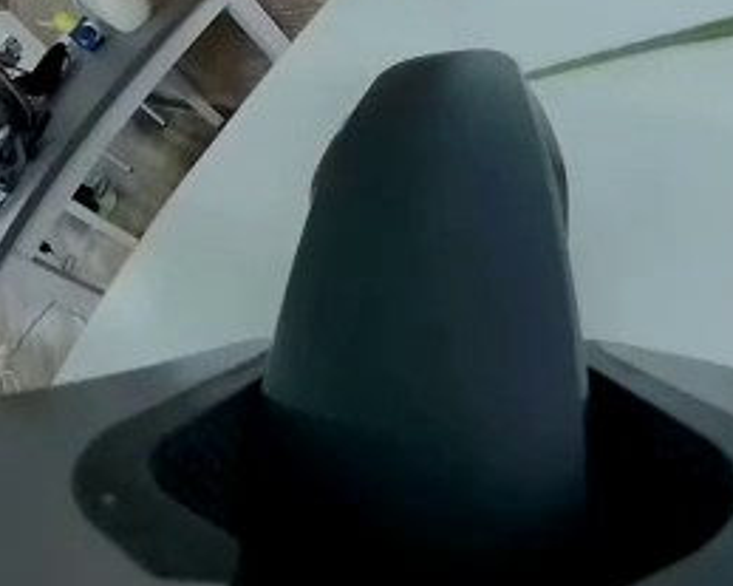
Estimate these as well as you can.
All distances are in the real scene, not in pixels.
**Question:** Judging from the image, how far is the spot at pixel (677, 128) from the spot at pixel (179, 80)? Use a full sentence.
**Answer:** The 3D distance between the spot at pixel (677, 128) and the spot at pixel (179, 80) comes to 81.7 inches.

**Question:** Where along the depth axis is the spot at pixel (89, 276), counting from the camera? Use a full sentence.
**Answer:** The z-distance from the camera to the spot at pixel (89, 276) is 87.7 inches.

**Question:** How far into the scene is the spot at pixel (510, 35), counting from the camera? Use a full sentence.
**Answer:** Measured from the camera, the spot at pixel (510, 35) is 8.3 inches away.

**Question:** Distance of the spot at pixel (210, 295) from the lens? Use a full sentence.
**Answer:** In camera coordinates, the spot at pixel (210, 295) has a depth of 10.8 inches.

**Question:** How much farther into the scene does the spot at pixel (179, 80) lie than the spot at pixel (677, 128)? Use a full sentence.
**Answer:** The distance from the camera to the spot at pixel (179, 80) exceeds that to the spot at pixel (677, 128) by 63.1 inches.

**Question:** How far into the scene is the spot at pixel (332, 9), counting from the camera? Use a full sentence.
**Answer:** The distance from the camera to the spot at pixel (332, 9) is 13.4 inches.

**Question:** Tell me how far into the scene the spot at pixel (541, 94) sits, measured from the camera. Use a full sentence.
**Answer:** The distance from the camera to the spot at pixel (541, 94) is 7.3 inches.

